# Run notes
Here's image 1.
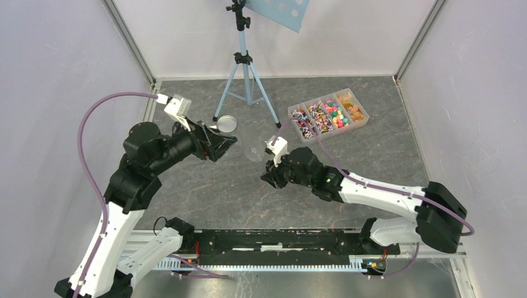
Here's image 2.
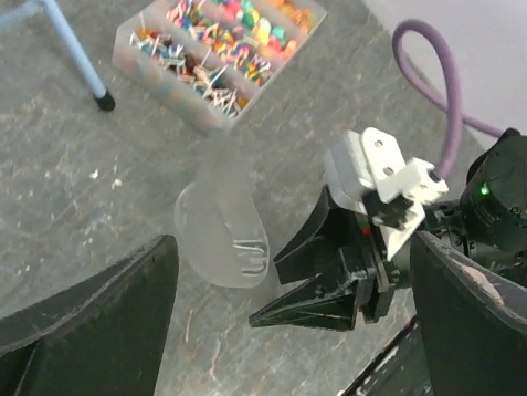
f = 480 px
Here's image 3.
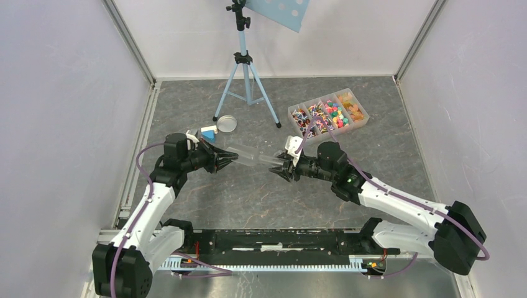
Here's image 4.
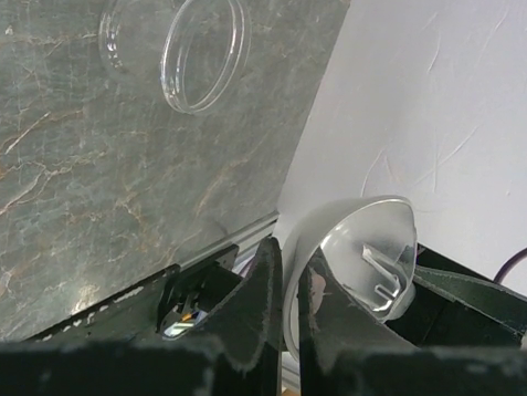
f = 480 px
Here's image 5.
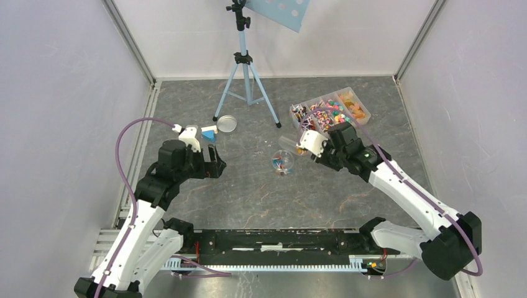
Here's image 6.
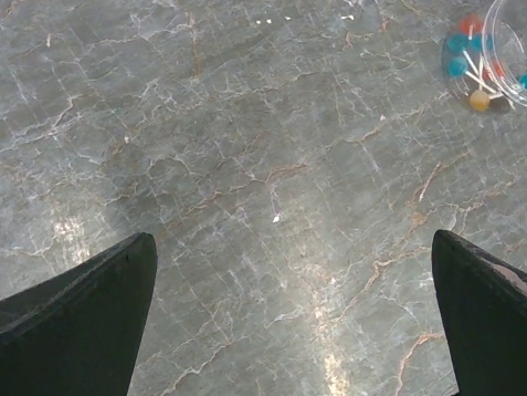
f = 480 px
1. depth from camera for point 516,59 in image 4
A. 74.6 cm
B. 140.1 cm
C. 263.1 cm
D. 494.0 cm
A.
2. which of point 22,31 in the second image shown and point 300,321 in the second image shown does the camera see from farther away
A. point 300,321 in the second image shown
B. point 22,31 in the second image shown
B.
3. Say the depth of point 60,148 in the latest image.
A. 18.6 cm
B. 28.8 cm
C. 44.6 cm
B.
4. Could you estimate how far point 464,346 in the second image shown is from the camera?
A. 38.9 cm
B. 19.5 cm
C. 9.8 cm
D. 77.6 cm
C.
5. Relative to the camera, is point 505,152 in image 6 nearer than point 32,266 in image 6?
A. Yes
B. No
B.
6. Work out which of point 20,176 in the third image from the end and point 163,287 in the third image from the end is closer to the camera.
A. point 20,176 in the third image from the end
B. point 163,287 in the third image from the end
A.
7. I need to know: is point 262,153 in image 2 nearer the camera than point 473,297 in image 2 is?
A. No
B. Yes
A.
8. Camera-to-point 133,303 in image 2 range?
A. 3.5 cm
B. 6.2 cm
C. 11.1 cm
C.
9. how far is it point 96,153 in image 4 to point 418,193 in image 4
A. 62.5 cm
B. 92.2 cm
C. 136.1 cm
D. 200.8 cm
A.
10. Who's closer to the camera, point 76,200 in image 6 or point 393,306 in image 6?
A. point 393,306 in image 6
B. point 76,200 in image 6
B.
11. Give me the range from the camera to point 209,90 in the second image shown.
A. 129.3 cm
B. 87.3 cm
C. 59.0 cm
C.
